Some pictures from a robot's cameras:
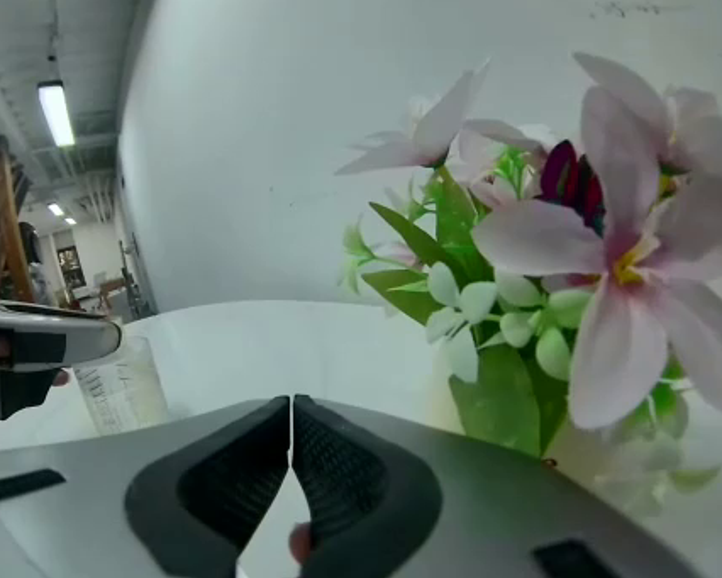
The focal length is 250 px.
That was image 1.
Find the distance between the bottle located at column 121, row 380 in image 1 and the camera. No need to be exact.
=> 12cm
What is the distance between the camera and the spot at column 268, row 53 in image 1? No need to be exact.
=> 34cm
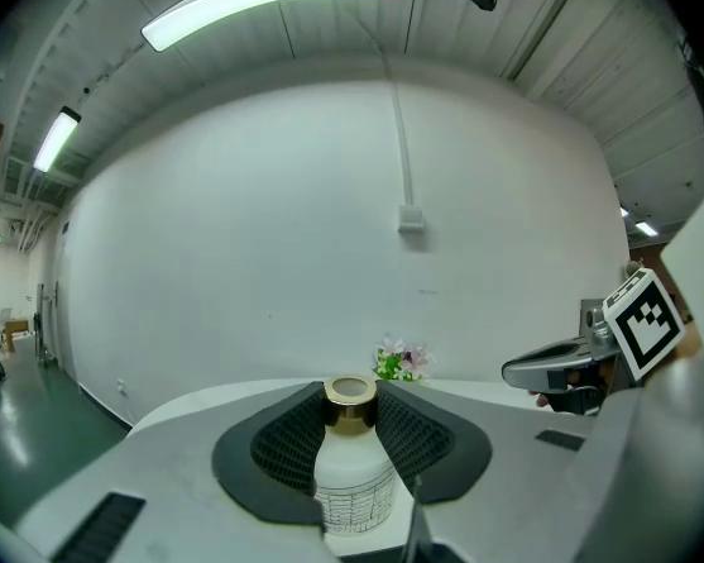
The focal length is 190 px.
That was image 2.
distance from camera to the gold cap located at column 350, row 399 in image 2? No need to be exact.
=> 9cm
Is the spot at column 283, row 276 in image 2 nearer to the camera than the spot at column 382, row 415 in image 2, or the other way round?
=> The spot at column 382, row 415 in image 2
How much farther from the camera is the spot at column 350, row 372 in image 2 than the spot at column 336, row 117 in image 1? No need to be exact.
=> 31cm
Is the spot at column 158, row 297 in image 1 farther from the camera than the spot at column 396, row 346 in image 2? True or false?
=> True
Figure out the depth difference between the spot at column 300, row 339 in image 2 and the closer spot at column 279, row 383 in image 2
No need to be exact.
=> 9cm
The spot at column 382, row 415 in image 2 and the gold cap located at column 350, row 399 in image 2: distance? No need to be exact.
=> 2cm
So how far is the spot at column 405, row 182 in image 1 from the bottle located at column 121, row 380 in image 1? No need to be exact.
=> 35cm
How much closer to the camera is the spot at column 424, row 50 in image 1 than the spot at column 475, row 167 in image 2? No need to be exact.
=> 47cm
